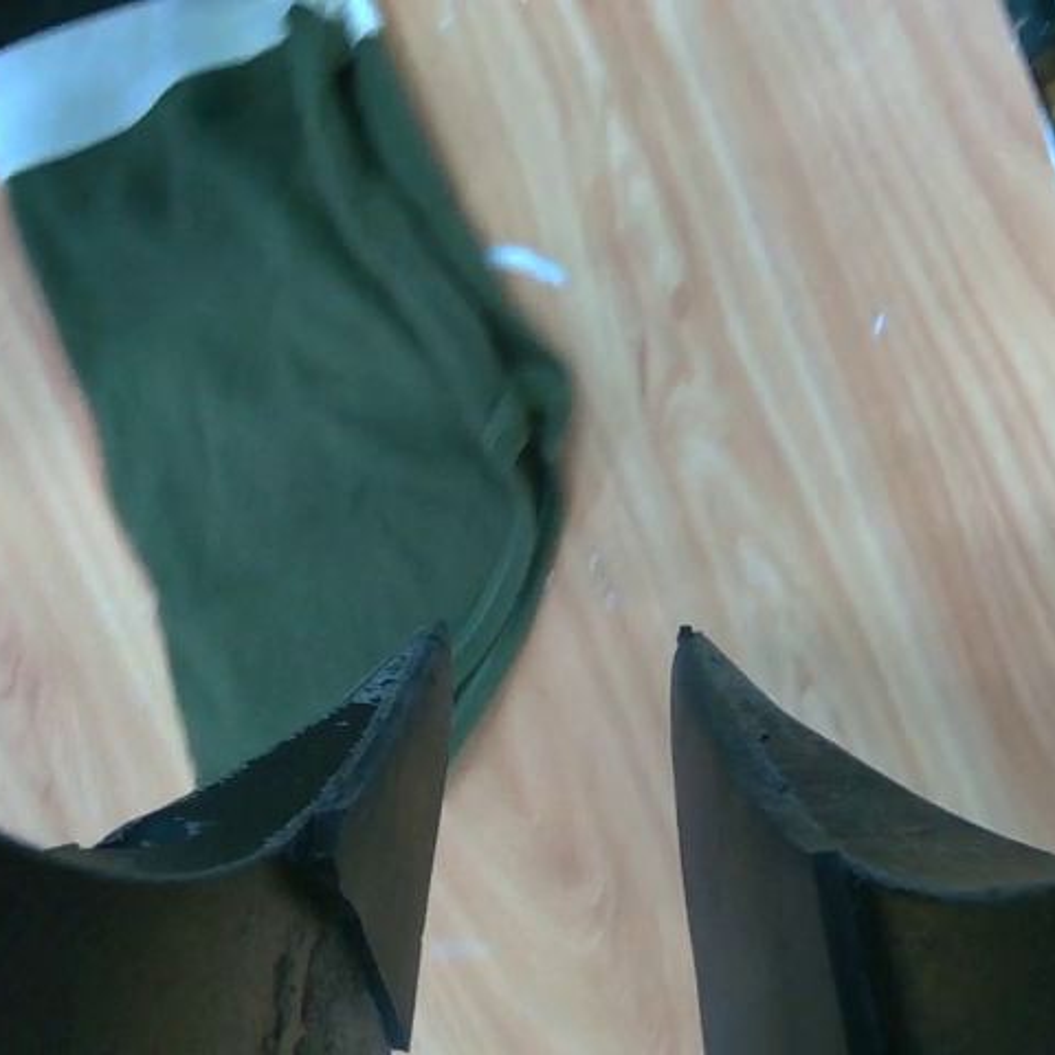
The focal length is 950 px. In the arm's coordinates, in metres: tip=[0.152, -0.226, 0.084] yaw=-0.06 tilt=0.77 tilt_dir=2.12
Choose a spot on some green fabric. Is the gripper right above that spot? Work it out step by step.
Green fabric: pixel (324, 385)
Where the gripper would land: (721, 538)
Gap right in the picture: about -0.098 m
Gap up in the picture: about 0.028 m
Picture right, in the arm's axes = (cos(yaw), sin(yaw)) = (cos(-0.06), sin(-0.06)) = (0.998, -0.060)
Picture up, in the arm's axes = (-sin(yaw), cos(yaw)) = (0.060, 0.998)
Move = gap right * picture right + gap up * picture up = -0.098 * (0.998, -0.060) + 0.028 * (0.060, 0.998) = (-0.096, 0.034) m
New position = tip + move = (0.152, -0.226) + (-0.096, 0.034) = (0.056, -0.192) m
Length of the move = sqrt((-0.096)^2 + 0.034^2) = 0.102 m
Lined up (within 0.02 m)? 0.102 >= 0.02, so no
